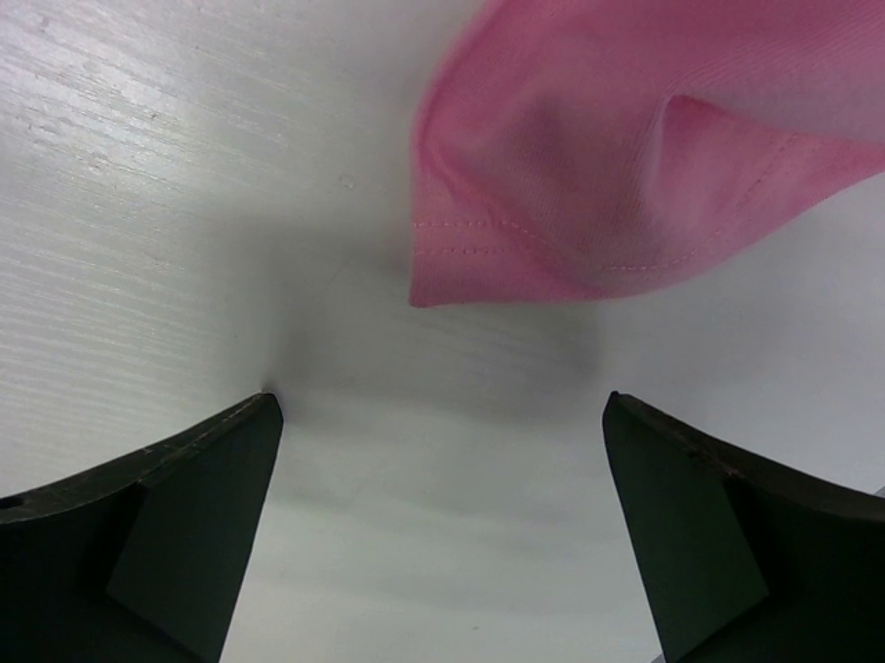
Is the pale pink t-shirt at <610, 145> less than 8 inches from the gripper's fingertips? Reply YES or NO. YES
